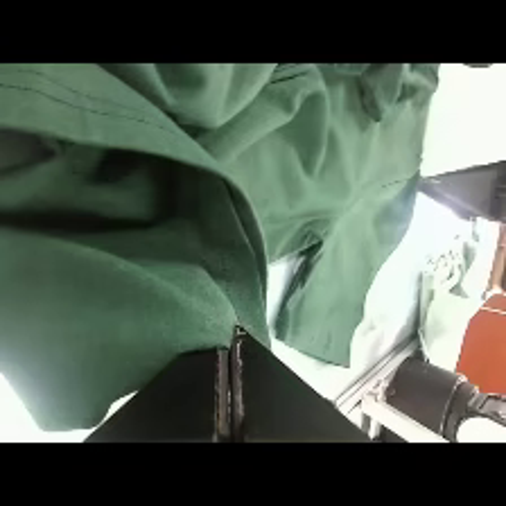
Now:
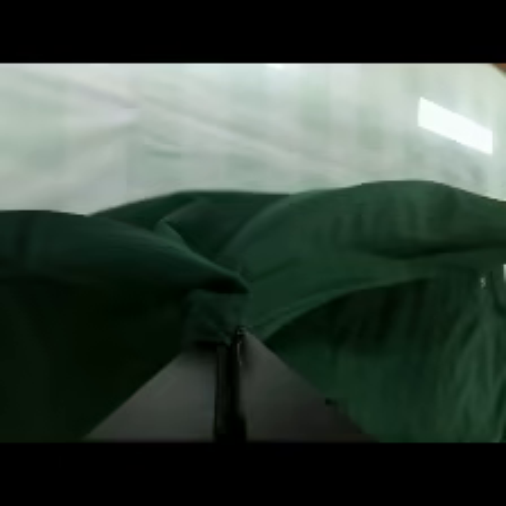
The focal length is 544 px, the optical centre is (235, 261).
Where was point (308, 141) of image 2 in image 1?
out of view
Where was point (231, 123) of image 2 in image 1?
out of view
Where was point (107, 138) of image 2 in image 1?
out of view
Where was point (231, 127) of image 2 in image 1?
out of view
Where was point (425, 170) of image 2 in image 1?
out of view
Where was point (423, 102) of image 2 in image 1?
out of view
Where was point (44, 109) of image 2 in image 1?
out of view
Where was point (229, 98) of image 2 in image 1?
out of view
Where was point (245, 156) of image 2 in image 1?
out of view
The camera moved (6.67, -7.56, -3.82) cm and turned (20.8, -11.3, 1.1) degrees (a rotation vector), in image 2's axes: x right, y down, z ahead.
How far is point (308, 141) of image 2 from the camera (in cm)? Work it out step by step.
Same point in image 1: out of view, so can't triangulate
Estimated depth ≈ 42.4 cm
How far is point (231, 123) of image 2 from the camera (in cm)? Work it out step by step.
Same point in image 1: out of view, so can't triangulate
Estimated depth ≈ 37.0 cm
